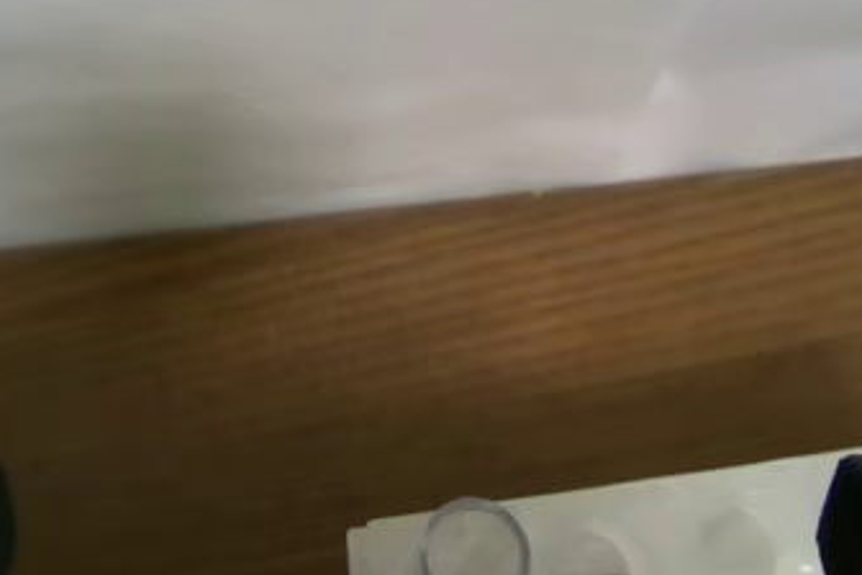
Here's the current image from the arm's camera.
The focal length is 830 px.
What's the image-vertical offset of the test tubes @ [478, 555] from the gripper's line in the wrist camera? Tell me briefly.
Approximately 5.8 cm down.
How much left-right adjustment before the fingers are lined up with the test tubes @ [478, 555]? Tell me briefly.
My estimate is 1.1 cm right.
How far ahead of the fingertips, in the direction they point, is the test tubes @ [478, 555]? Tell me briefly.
The test tubes @ [478, 555]: 4.3 cm.
